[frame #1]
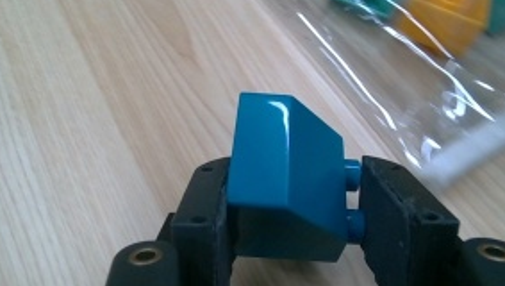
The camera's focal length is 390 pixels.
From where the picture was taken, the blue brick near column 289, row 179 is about 8 centimeters away.
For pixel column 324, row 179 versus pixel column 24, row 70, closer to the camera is pixel column 324, row 179.
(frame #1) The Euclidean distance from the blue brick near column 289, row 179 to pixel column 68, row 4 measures 15 centimeters.
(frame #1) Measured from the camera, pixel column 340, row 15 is 19 centimeters away.
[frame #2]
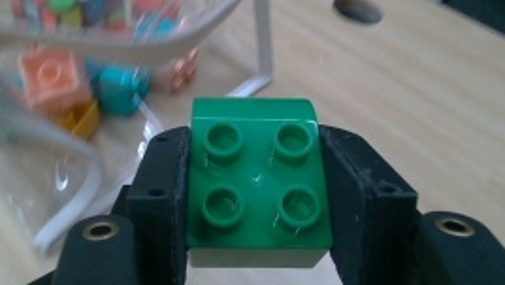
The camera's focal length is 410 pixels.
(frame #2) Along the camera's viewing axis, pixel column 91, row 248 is 6 centimeters out.
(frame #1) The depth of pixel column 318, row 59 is 17 centimeters.
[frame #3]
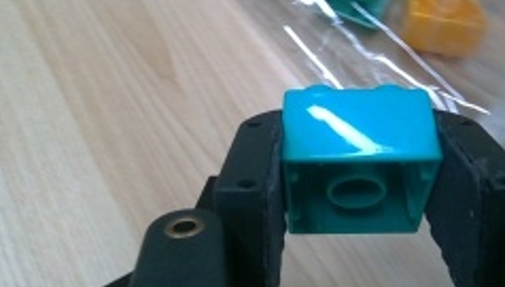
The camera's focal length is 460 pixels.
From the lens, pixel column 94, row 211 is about 16 centimeters away.
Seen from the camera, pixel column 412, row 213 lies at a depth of 9 centimeters.
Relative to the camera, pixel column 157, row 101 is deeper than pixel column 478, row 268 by 11 centimeters.
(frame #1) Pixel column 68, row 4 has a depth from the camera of 18 centimeters.
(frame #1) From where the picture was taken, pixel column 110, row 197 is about 13 centimeters away.
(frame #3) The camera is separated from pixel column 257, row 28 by 21 centimeters.
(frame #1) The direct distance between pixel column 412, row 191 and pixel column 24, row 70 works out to 15 centimeters.
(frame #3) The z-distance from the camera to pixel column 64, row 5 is 22 centimeters.
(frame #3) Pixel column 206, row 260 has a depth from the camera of 6 centimeters.
